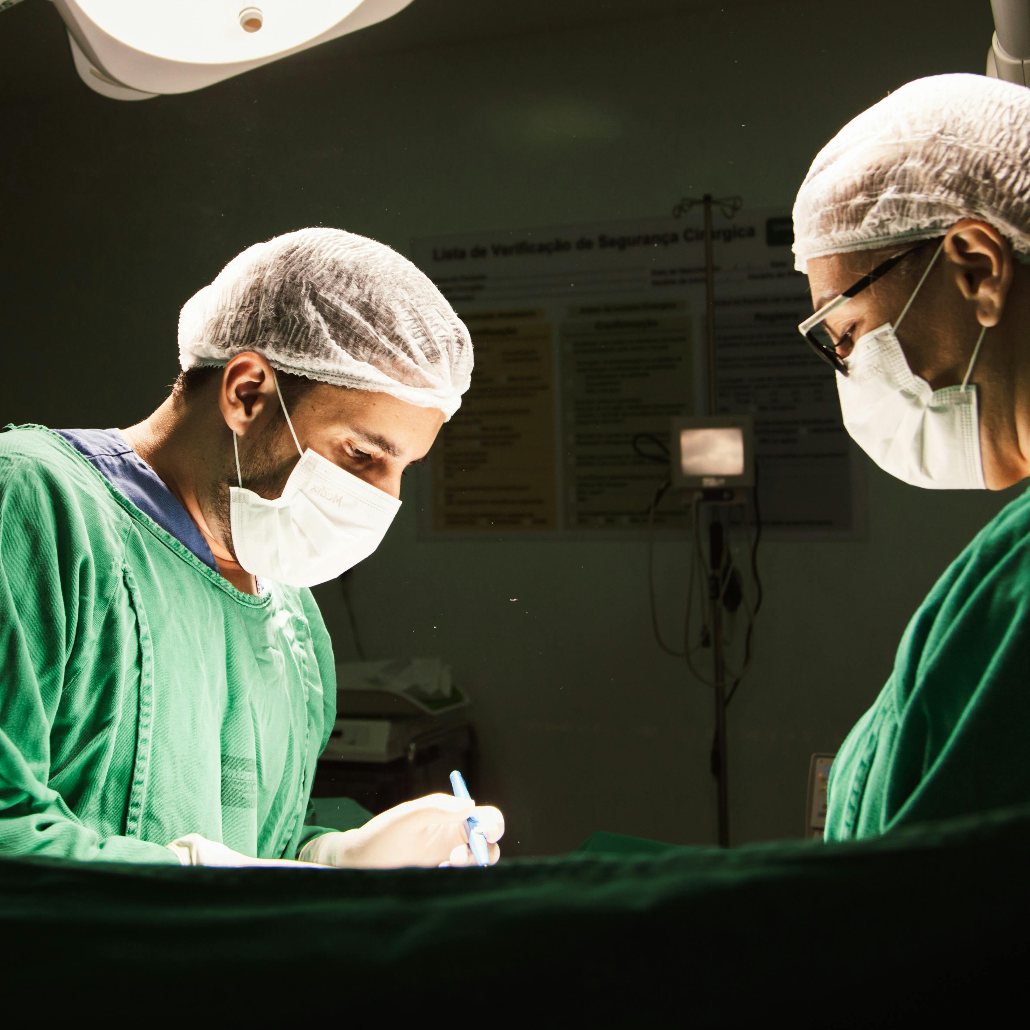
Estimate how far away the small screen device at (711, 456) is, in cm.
264.8
